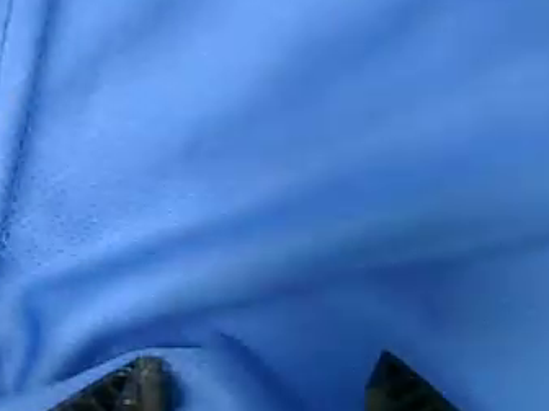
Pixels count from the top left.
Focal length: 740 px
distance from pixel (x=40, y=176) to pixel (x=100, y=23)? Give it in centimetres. ~2.7 centimetres.
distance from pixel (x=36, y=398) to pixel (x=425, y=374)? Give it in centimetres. ~6.8 centimetres.
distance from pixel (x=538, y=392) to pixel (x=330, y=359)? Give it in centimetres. ~3.5 centimetres.
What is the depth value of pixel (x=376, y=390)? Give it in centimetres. ~12.0 centimetres.
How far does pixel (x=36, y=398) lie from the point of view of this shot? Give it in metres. ~0.125 metres.
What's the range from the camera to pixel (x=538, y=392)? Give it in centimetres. ~13.2 centimetres.
